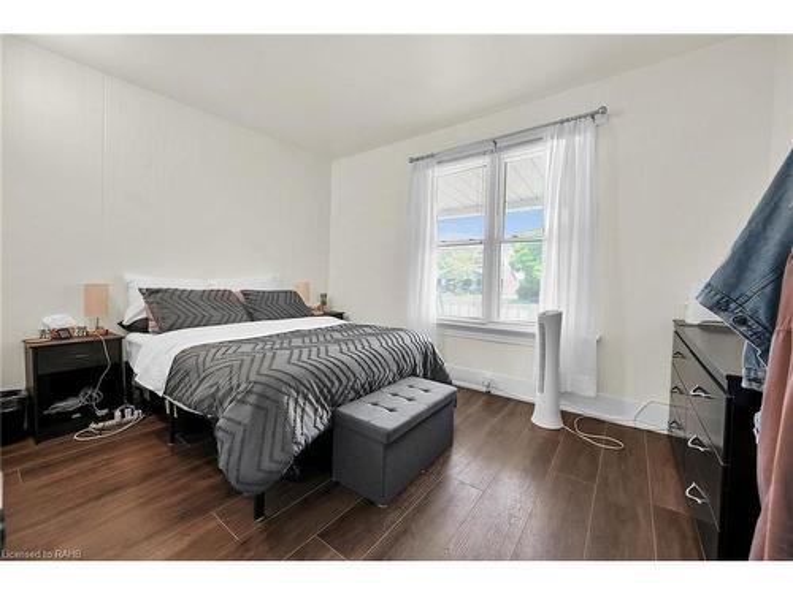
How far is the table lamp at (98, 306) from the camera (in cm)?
230.9
